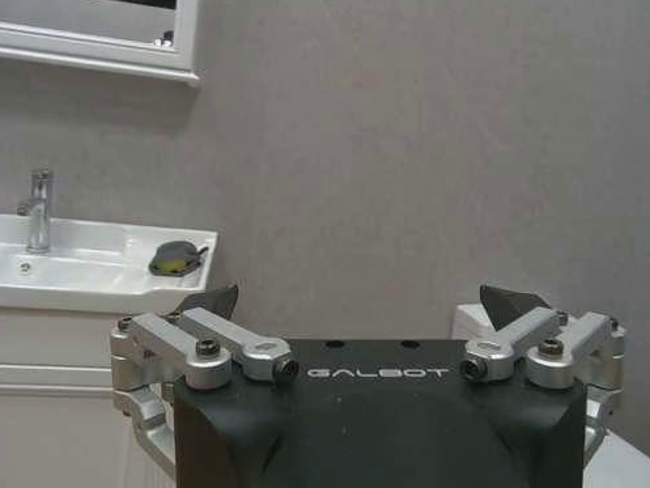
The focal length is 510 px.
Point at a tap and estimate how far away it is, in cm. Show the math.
Position in the image: (34, 207)
Endpoints: (33, 253), (36, 170)
Size in pixels = sqrt((36 - 33)**2 + (253 - 170)**2) = 83 px
Physical size ~ 19.2 cm
Depth = focal length * physical size / size in pixels = 510 * 19.2 / 83 = 118.0 cm
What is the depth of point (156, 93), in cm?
128.3
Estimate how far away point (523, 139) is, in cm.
147.2
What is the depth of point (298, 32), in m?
1.34
